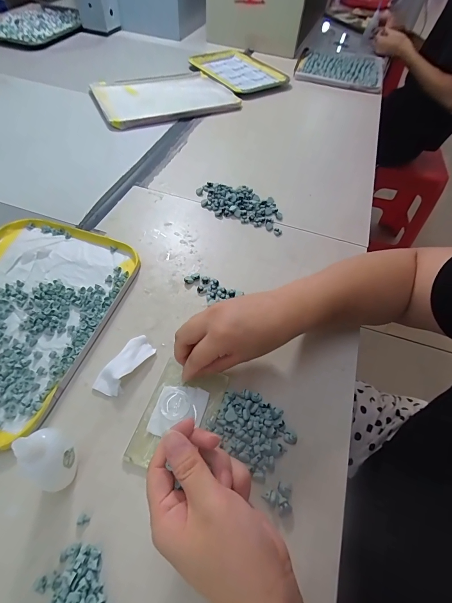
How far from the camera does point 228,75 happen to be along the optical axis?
2.737 feet

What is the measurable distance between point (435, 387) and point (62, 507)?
554 millimetres

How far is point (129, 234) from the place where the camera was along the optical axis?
1.458 feet

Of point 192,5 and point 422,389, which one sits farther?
point 192,5

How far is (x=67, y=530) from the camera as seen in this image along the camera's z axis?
0.785 ft

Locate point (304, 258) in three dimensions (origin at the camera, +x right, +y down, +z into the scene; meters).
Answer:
(0.118, -0.064, 0.445)

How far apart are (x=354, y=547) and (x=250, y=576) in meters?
0.296

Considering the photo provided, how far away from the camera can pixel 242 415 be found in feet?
0.951

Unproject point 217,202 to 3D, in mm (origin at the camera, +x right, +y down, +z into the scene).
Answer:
(-15, -165, 495)

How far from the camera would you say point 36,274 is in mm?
384

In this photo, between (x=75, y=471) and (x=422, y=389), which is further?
(x=422, y=389)

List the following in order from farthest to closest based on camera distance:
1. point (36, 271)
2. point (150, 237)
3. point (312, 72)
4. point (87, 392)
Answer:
point (312, 72) → point (150, 237) → point (36, 271) → point (87, 392)

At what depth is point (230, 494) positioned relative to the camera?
0.644ft

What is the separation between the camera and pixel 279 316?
0.888 ft

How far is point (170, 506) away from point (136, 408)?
0.405ft

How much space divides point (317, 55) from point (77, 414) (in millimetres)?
1188

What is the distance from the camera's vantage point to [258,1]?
875mm

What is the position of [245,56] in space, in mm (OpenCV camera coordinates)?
(58, -728, 890)

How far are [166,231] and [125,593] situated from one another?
403 mm

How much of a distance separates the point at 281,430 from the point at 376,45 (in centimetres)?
128.4

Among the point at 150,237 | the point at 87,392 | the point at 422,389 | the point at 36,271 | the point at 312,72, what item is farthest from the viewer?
the point at 312,72

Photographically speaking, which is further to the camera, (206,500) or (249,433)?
(249,433)

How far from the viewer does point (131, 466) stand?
0.879 feet
